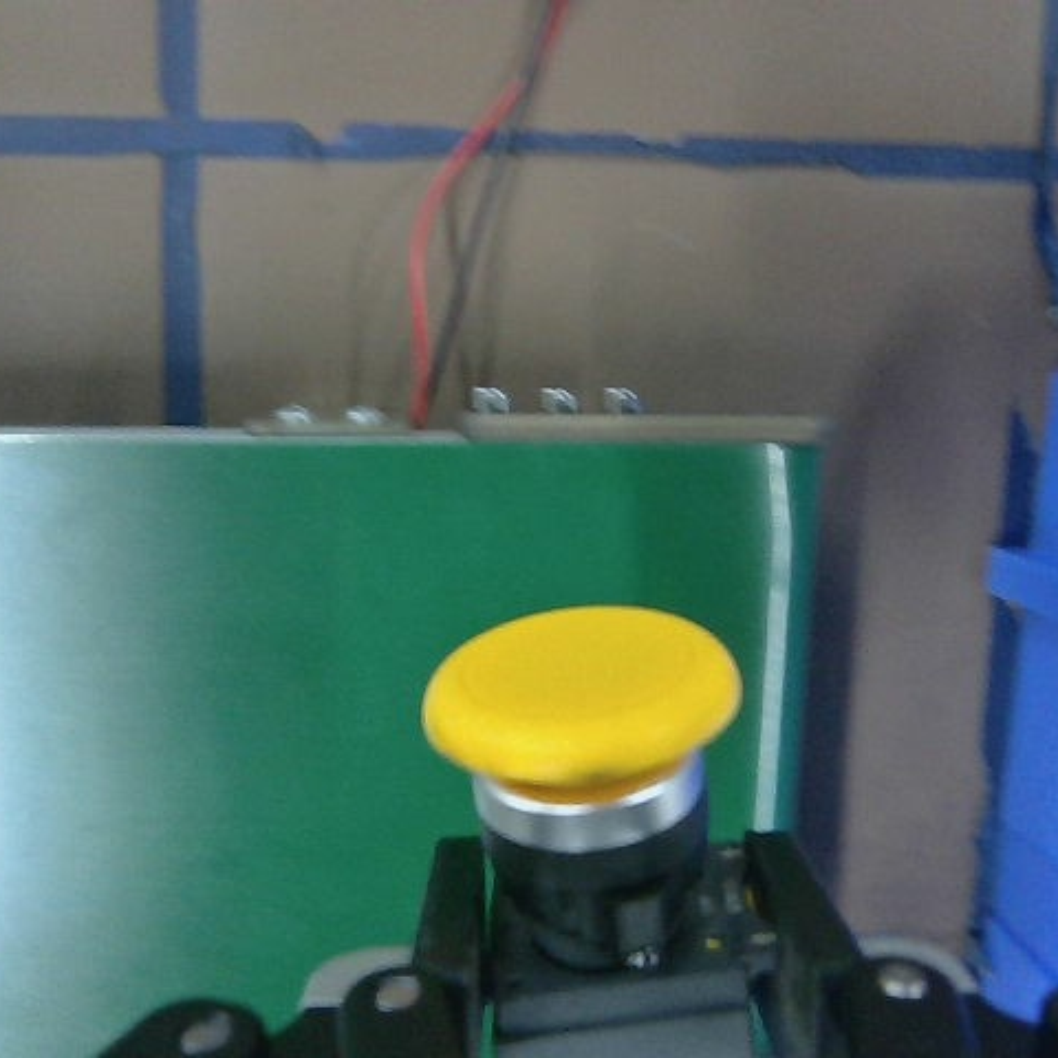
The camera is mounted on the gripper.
The width across the yellow button works out to 1.6 inches.
Relative to the camera, the yellow button sits at a depth of 5.1 inches.
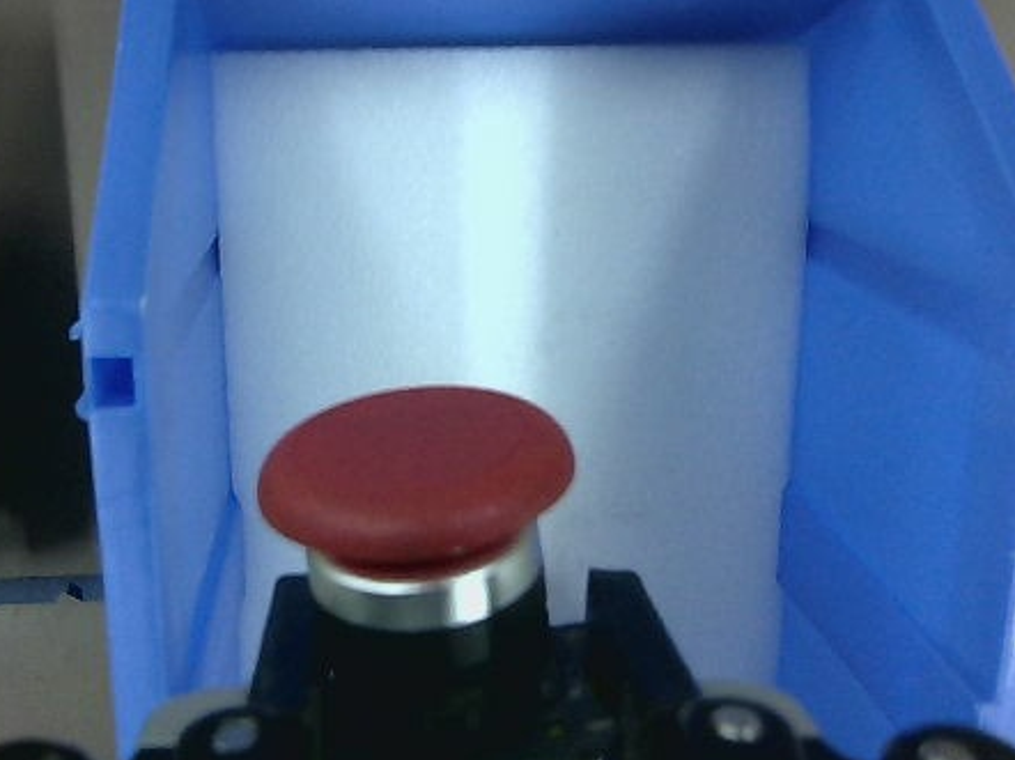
The width across the red-capped button works out to 1.7 inches.
Relative to the camera, the red-capped button sits at a depth of 5.4 inches.
